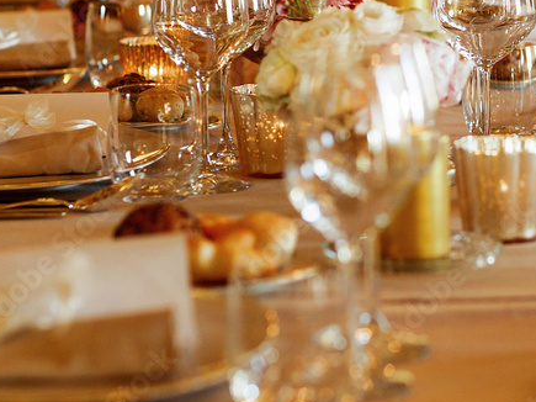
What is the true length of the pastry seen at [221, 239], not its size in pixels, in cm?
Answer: Looks like 11.9 cm.
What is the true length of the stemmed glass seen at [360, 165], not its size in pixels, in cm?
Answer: Looks like 20.9 cm.
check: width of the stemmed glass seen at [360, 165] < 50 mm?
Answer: no
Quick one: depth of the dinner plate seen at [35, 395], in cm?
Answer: That's 121.8 cm.
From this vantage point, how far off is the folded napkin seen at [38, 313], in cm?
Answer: 128.3 cm or so.
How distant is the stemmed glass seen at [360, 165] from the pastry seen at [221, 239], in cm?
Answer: Somewhere around 17.7 cm.
